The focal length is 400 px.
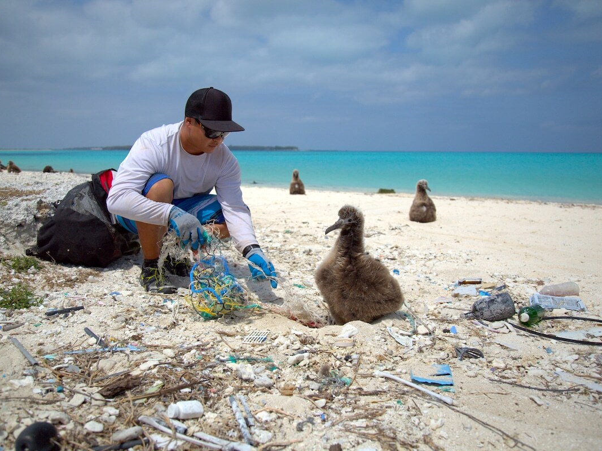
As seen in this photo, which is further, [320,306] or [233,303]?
[320,306]

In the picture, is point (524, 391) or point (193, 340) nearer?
point (524, 391)

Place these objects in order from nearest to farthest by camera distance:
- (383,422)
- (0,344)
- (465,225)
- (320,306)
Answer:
(383,422), (0,344), (320,306), (465,225)

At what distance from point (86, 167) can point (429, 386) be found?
137 feet

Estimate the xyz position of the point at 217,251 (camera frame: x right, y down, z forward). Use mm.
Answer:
(-1064, 336, 5104)

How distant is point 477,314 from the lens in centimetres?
372

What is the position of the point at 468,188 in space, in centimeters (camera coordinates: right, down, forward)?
(870, -192, 2059)

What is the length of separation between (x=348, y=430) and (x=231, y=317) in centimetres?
172

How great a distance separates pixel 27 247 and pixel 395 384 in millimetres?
4384

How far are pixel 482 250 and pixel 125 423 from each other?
5.56 meters

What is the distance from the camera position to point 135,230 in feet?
14.4

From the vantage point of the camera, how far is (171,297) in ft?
12.8

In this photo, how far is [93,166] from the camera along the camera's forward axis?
40.6m

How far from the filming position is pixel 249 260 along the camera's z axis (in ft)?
13.2

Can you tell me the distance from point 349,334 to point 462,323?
1.11 metres

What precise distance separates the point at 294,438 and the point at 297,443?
0.04 meters

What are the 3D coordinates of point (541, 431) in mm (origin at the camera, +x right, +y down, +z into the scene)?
(1324, 1136, 2171)

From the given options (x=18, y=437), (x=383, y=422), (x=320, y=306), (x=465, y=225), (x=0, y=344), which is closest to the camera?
(x=18, y=437)

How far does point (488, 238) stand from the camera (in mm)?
7000

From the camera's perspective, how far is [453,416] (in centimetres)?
231

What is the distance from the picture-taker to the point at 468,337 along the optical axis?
132 inches

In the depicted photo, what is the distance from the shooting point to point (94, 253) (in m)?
4.40
